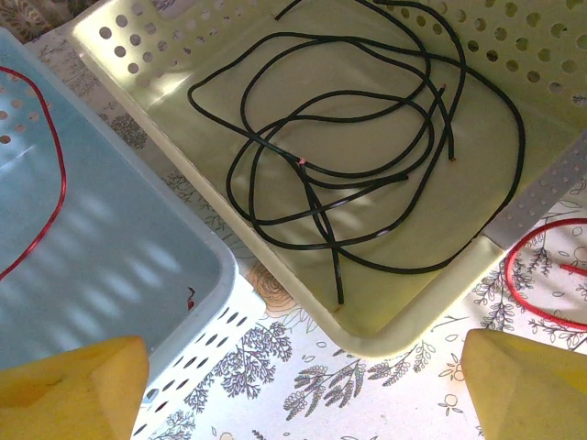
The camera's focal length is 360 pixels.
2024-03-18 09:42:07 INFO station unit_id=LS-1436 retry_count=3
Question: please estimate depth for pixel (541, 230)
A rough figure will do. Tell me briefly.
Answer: Maybe 202 millimeters.

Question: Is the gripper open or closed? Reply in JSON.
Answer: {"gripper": "open"}

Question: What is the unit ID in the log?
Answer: The unit ID is LS-1436.

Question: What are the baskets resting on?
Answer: A white floral-patterned surface

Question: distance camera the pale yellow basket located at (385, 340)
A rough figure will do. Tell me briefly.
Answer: It's roughly 118 millimeters from the lens.

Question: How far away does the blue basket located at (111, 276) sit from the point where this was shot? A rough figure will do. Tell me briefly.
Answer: 245 millimeters, roughly.

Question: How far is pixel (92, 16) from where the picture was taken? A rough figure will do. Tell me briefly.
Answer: About 243 millimeters.

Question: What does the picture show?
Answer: A pale yellow basket holding black wires sits beside a blue basket with a red wire, with another red wire at the right and two yellow gripper fingers at the bottom.

